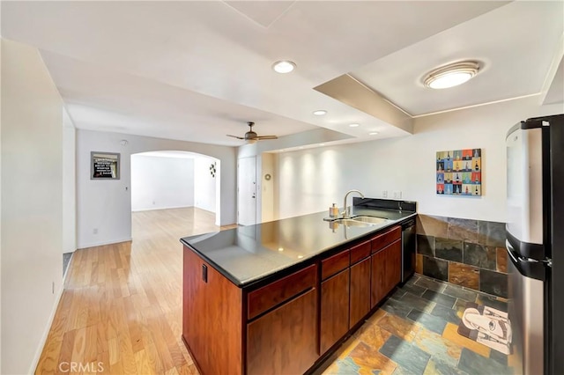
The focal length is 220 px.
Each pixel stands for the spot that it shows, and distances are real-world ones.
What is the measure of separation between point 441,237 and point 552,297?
2.17 metres

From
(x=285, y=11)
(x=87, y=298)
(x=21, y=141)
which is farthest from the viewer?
(x=87, y=298)

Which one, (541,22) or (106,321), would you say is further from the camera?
(106,321)

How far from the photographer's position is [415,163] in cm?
325

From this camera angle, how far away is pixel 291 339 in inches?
54.2

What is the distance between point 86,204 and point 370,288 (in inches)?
212

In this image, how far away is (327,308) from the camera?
1.64 meters

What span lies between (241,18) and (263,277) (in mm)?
1292

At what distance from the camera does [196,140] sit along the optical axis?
18.4 ft

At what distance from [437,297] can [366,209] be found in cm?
147

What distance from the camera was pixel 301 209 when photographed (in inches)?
203

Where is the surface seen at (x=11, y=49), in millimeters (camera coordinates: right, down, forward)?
(-1598, -813, 1301)

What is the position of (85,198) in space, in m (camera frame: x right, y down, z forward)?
(-3.96, 0.22, 4.45)

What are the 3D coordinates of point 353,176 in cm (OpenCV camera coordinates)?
(130, -20, 400)

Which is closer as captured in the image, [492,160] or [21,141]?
[21,141]

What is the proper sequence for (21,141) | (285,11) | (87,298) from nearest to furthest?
(285,11) < (21,141) < (87,298)

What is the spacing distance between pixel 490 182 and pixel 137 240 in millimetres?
6376

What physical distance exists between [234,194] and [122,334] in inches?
194

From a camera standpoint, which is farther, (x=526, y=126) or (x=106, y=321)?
(x=106, y=321)

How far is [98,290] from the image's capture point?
2.79 meters

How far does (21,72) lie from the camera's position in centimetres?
146

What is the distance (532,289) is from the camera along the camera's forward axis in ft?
3.62

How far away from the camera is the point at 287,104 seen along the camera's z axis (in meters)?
2.03
